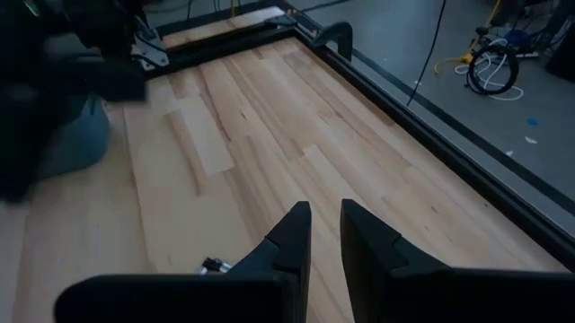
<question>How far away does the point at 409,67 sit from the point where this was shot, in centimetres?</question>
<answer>203.3 cm</answer>
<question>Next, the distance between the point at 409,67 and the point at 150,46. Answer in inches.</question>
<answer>73.4 in</answer>
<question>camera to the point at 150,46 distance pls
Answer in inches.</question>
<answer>24.1 in</answer>
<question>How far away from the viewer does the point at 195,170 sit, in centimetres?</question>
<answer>41.4 cm</answer>
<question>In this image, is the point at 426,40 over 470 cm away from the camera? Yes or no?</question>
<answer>No</answer>
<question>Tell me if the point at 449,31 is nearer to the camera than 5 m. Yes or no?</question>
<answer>Yes</answer>
